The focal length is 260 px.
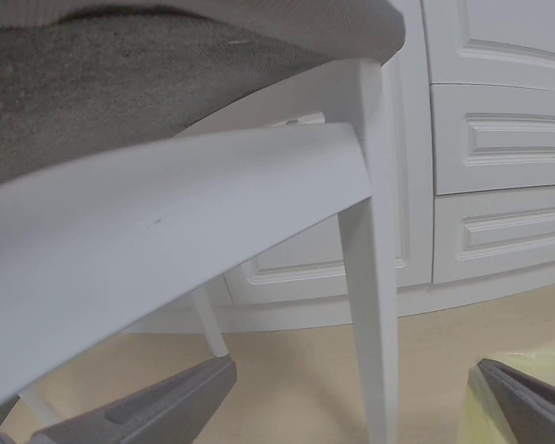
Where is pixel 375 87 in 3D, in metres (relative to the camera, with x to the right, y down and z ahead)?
(0.046, -0.069, 0.115)

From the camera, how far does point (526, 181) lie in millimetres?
320

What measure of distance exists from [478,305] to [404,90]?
18.38 inches

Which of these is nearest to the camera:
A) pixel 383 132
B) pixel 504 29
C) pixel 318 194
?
pixel 318 194

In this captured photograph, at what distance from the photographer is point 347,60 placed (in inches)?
4.30

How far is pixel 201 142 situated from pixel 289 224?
1.54 inches

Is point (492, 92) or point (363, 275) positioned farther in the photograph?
point (492, 92)

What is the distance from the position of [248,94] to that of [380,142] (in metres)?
0.10

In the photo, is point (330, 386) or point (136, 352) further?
point (136, 352)

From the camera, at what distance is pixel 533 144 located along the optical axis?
0.30m

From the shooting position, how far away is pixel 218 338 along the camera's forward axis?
1.609 ft

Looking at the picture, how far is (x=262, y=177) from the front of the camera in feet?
0.27

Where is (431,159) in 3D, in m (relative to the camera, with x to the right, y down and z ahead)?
(0.241, -0.105, 0.357)

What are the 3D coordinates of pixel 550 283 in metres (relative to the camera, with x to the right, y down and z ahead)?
(0.630, 0.144, 0.373)

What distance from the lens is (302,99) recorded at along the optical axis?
137 millimetres

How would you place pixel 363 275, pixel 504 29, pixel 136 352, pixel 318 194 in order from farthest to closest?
pixel 136 352, pixel 504 29, pixel 363 275, pixel 318 194

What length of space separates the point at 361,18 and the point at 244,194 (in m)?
0.07

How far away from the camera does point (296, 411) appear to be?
1.127ft

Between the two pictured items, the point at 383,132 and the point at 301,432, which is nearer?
the point at 383,132

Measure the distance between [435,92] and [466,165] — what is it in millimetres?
132

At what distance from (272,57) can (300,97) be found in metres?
0.04

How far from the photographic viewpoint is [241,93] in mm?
160

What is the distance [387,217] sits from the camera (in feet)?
0.44
